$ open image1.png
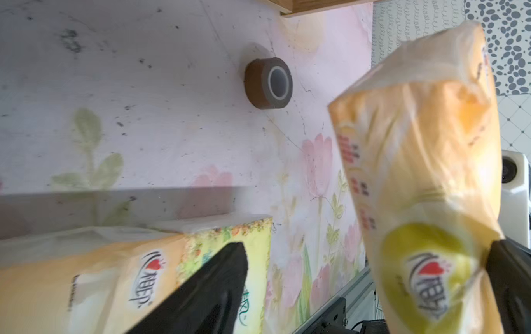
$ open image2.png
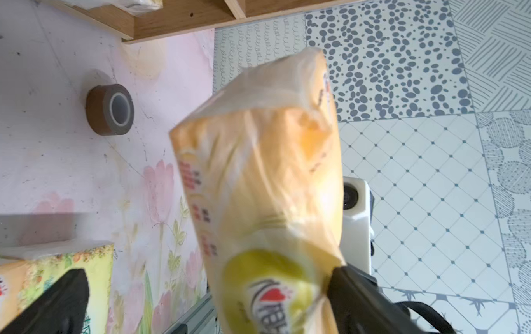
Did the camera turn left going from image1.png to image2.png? no
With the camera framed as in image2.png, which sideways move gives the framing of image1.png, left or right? left
